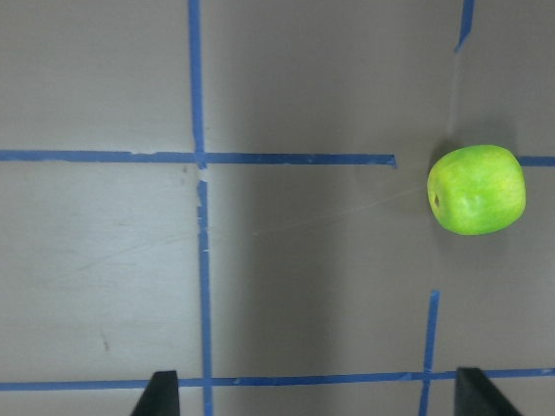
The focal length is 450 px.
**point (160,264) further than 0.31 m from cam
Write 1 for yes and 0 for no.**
1

